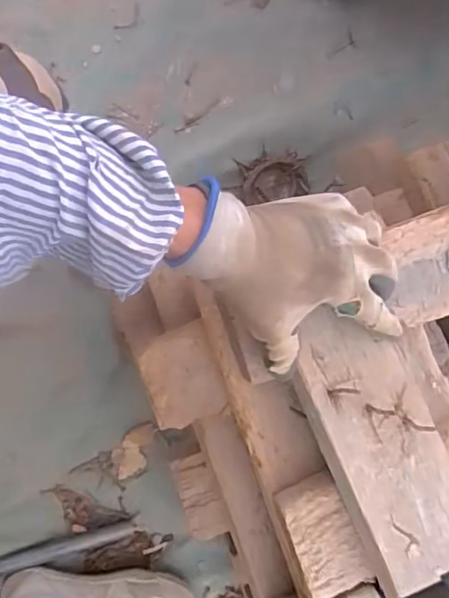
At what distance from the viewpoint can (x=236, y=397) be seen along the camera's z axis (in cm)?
51.3

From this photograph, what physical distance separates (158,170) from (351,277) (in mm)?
155

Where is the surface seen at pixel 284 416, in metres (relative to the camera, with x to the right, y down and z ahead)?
(0.049, 0.100, 0.516)

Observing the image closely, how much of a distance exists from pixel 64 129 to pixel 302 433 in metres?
0.350

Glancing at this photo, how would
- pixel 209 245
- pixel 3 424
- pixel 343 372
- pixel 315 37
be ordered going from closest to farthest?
pixel 209 245 < pixel 343 372 < pixel 3 424 < pixel 315 37

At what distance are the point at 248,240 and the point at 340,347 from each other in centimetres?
13.7

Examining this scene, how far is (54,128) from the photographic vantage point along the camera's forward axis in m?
0.296

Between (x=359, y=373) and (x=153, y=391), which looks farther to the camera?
(x=153, y=391)

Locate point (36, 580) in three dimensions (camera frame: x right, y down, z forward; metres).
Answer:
(-0.259, 0.371, 0.757)

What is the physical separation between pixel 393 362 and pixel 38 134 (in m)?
0.327

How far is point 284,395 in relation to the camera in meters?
0.514

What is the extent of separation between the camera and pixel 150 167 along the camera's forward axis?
31.9 centimetres

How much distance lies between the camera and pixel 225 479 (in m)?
0.586

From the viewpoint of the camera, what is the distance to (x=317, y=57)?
2.967ft

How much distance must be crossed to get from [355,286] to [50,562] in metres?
0.649

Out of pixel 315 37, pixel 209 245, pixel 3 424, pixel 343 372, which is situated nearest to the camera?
pixel 209 245

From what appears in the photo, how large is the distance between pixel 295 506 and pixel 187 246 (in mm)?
258

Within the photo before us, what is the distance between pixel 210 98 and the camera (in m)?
0.855

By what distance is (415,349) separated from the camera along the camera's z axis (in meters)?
0.541

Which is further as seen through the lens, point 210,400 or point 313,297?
point 210,400

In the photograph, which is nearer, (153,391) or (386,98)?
(153,391)

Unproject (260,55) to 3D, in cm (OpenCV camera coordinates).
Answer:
(6.6, -44.0, 90.5)

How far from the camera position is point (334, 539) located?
0.492 m
